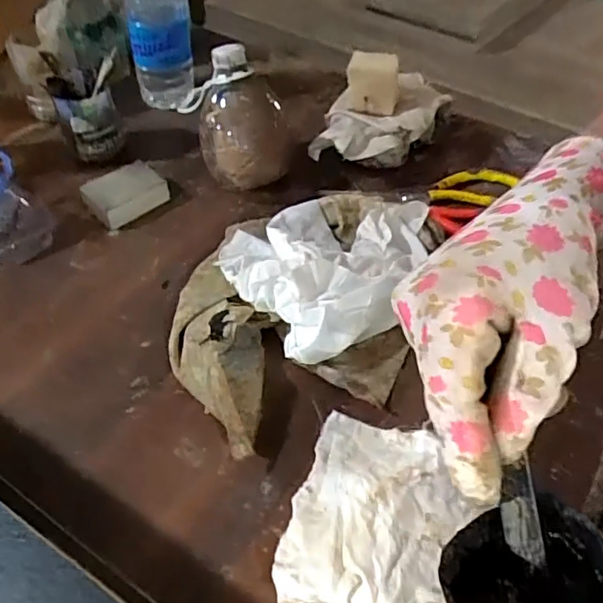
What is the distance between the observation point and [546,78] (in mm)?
989

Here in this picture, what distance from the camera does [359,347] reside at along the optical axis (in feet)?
1.54

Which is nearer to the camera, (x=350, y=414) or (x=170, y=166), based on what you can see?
(x=350, y=414)

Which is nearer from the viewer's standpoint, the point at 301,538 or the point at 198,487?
the point at 301,538

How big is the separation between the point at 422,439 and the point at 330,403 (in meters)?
0.07

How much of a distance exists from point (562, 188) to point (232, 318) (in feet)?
0.88

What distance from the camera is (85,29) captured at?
26.05 inches

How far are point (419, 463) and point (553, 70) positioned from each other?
86.5 cm

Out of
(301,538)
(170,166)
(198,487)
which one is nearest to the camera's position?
(301,538)

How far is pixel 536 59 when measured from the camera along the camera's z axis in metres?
0.97

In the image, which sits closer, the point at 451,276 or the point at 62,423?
the point at 451,276

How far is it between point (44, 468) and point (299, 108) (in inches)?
18.95

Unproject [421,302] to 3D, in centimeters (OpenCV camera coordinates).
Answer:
(4.7, 0.0, 22.6)

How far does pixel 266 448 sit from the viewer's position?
41.4 cm

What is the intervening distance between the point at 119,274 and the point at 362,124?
27.1 cm

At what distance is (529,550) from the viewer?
0.711 feet

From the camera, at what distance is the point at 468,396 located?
209 mm

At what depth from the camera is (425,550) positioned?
1.094ft

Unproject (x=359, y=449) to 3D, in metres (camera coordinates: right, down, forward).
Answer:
(0.041, 0.104, 0.406)

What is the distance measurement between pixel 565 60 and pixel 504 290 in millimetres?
962

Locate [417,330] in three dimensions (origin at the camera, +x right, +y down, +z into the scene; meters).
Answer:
(0.047, 0.012, 0.235)

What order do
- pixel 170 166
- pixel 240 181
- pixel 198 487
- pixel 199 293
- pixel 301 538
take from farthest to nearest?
pixel 170 166 > pixel 240 181 > pixel 199 293 > pixel 198 487 > pixel 301 538

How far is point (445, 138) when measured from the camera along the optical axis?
0.64 meters
